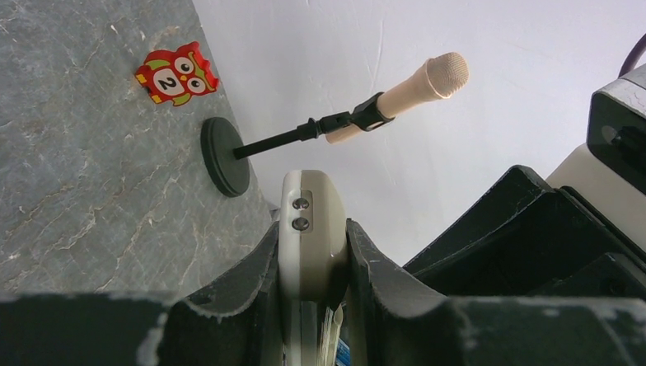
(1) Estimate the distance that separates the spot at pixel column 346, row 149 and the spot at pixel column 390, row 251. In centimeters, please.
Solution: approximately 23.8 cm
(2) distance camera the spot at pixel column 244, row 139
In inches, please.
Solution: approximately 25.8 in
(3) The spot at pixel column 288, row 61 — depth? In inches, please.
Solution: approximately 24.5 in
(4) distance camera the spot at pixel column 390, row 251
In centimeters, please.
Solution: approximately 73.9 cm
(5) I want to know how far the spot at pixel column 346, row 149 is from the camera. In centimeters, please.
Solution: approximately 66.8 cm
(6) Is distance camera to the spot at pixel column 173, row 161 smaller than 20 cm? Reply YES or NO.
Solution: NO
